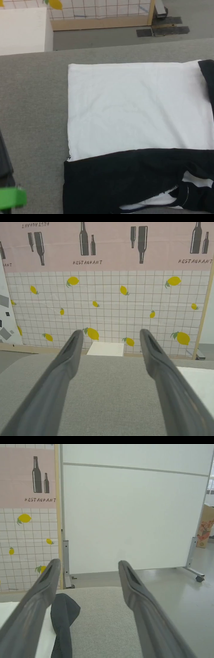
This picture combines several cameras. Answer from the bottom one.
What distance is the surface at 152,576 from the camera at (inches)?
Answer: 57.4
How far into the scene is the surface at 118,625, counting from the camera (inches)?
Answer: 15.0
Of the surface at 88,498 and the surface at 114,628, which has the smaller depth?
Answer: surface at 114,628
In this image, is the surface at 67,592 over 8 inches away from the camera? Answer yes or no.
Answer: yes
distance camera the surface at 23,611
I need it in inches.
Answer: 2.4
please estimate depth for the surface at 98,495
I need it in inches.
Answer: 41.1
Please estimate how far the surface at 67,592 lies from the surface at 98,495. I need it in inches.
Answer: 30.4
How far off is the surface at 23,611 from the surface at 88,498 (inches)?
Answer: 41.4
